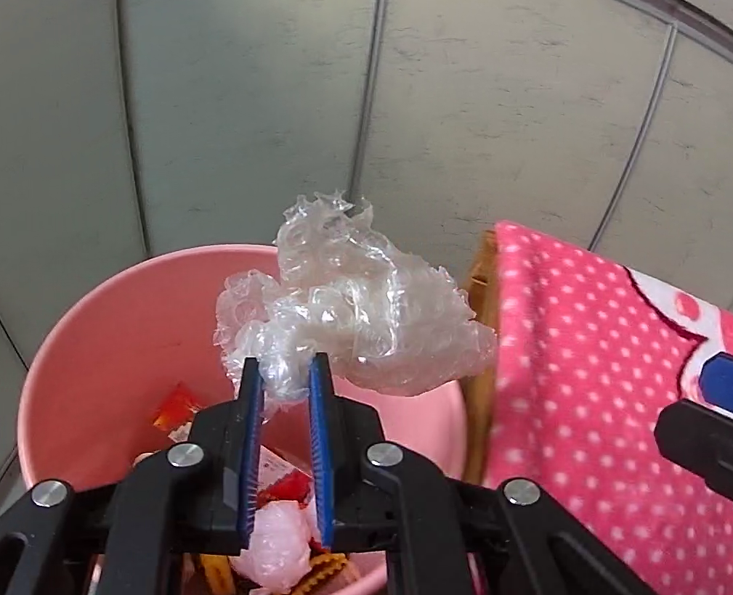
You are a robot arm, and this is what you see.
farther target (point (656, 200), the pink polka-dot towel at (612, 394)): point (656, 200)
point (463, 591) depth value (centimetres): 5
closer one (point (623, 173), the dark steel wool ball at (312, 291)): not in the image
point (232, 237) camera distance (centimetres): 74
